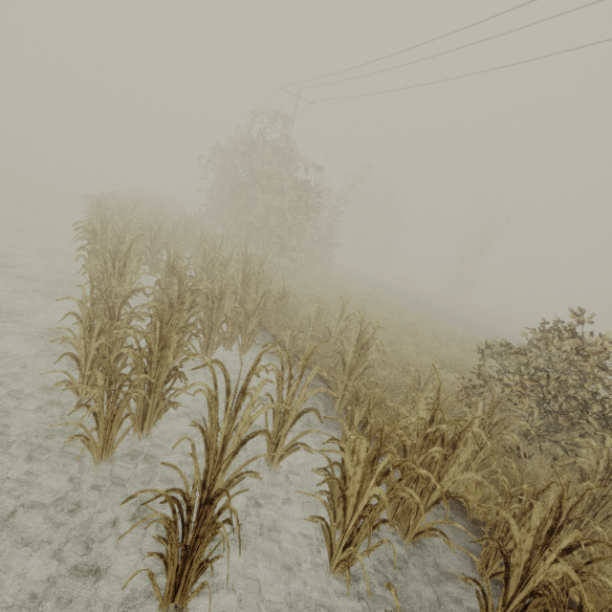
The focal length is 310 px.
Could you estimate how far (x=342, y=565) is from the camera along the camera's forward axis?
8.65 feet

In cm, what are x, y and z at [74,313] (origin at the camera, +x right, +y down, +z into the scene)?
(-347, 11, 458)

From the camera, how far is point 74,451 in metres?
3.44

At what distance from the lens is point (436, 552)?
3.51 meters

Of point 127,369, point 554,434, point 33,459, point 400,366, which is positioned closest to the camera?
point 33,459

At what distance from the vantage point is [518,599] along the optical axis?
8.05 feet

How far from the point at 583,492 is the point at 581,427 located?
371 centimetres

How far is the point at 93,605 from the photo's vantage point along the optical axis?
7.52ft

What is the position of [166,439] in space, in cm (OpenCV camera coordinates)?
(-182, 175, 400)

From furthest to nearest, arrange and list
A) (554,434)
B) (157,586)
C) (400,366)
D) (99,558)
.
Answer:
(400,366), (554,434), (99,558), (157,586)

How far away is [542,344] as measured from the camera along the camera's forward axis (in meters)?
5.59

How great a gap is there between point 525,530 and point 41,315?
8170 millimetres

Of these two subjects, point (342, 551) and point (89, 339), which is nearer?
point (342, 551)

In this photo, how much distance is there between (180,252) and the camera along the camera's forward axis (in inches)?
375

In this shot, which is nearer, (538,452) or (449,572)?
(449,572)

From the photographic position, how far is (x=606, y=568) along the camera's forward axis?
10.5ft

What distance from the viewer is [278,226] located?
51.2ft

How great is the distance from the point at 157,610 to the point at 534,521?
305 centimetres

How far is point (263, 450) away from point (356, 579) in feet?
5.91

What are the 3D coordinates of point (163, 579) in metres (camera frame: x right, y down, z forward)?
(-1.20, 2.30, 2.57)

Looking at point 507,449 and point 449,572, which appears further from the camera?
point 507,449

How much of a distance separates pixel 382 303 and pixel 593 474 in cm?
1232
